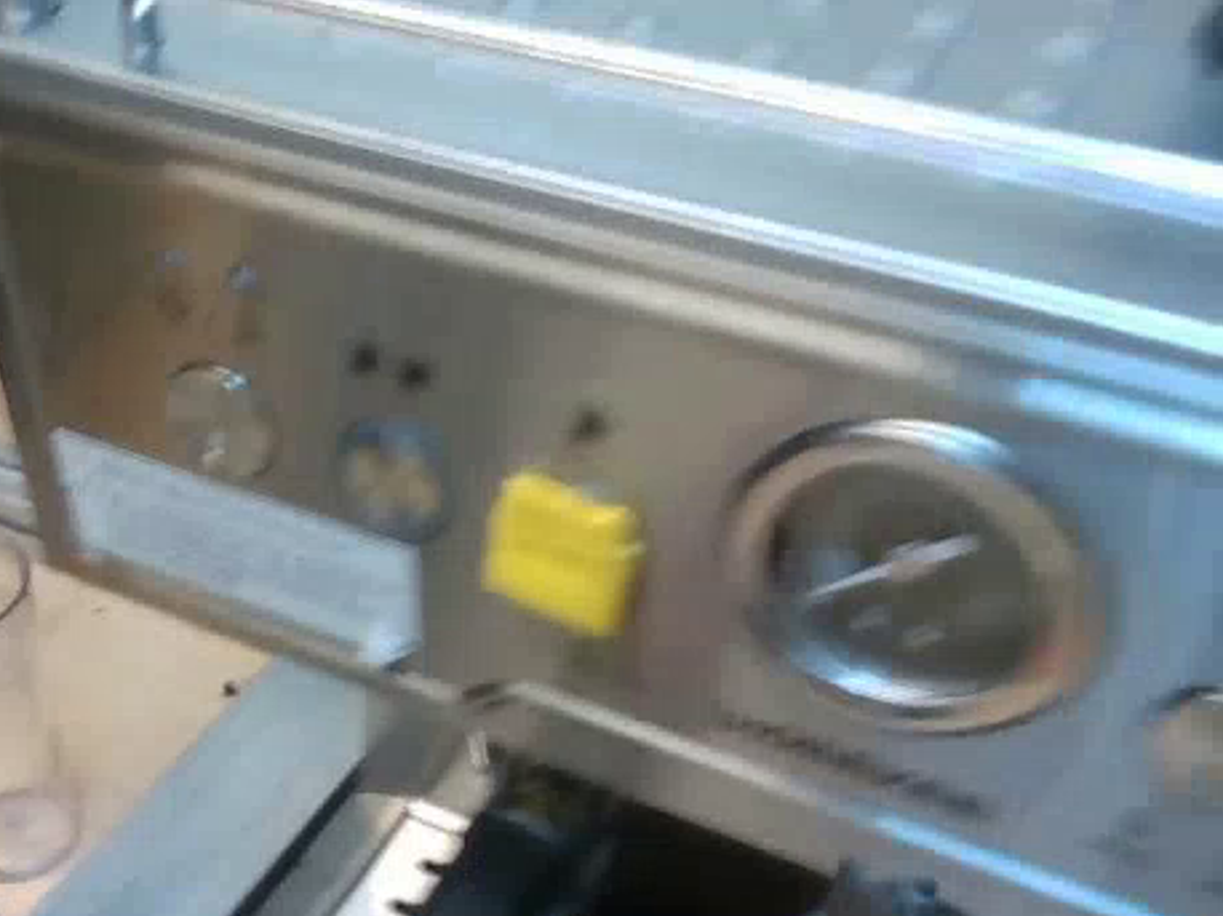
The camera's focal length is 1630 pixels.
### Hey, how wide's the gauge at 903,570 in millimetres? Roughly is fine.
45

